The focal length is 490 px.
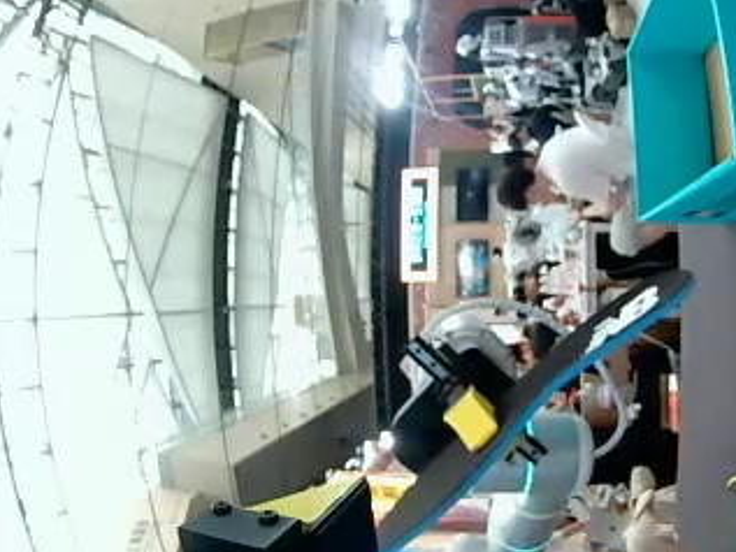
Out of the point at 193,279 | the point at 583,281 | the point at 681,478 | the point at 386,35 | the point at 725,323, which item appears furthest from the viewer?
the point at 386,35

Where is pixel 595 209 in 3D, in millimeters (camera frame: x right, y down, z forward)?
(1166, -362, 2336)

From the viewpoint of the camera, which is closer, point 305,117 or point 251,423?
point 251,423

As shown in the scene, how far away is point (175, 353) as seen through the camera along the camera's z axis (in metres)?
5.461

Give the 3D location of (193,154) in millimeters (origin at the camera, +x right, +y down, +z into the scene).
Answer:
(-2329, -1511, 5893)

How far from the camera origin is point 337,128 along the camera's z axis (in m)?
6.767

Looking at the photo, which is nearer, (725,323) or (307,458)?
(725,323)

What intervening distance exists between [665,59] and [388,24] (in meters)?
6.535

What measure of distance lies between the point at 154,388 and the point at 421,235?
183.46 inches

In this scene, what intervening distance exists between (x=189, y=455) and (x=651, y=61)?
5674mm

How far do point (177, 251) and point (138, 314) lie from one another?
94.2cm

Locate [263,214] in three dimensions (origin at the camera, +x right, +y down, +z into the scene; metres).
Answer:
(-1.478, -0.830, 6.643)

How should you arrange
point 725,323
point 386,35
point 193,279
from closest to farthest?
1. point 725,323
2. point 193,279
3. point 386,35

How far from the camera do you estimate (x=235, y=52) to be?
5.922m

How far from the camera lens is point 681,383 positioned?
0.807 meters

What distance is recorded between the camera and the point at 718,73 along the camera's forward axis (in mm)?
556

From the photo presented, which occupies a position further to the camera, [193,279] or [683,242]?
[193,279]

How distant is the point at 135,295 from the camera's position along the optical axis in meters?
5.062

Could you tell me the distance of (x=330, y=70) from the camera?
6.299m

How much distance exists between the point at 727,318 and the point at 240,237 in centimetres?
625.8

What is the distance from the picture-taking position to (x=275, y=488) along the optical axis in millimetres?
5897

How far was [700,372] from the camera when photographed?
0.708m

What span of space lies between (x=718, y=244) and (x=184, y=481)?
5.668m
